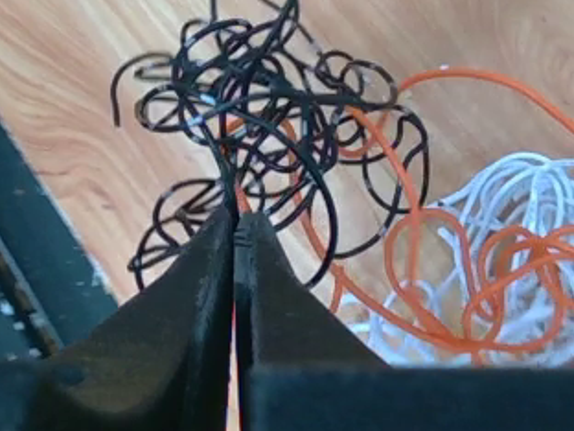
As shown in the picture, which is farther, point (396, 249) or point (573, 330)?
point (396, 249)

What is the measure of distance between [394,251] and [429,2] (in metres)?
0.083

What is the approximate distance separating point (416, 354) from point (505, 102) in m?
0.084

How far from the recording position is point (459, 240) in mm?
251

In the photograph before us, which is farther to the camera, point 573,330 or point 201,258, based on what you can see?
point 573,330

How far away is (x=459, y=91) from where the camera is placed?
25.4 cm

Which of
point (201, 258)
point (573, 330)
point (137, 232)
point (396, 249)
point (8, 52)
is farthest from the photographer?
point (8, 52)

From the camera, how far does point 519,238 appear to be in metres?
0.243

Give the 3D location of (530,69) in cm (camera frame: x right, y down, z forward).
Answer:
(7.7, -4.6, 24.8)

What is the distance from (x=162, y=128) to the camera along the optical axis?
0.285 meters

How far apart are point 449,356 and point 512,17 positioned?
10.9cm

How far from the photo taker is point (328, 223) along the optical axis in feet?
0.864

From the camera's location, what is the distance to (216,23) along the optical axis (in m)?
0.267

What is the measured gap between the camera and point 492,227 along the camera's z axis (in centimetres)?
24.7

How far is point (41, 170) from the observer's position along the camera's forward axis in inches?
11.87

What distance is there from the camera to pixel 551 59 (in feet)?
0.807

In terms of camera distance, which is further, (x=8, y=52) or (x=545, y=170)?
(x=8, y=52)

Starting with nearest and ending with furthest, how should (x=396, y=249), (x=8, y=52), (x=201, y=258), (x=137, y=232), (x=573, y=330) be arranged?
(x=201, y=258), (x=573, y=330), (x=396, y=249), (x=137, y=232), (x=8, y=52)

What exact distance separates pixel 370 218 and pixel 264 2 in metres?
0.086

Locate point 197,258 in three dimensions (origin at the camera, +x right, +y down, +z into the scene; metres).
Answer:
(-0.013, 0.006, 0.116)

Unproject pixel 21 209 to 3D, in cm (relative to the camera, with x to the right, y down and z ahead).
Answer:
(-10.6, -0.3, 31.6)

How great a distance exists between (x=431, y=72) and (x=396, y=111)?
0.017 meters

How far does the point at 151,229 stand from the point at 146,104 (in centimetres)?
4.6
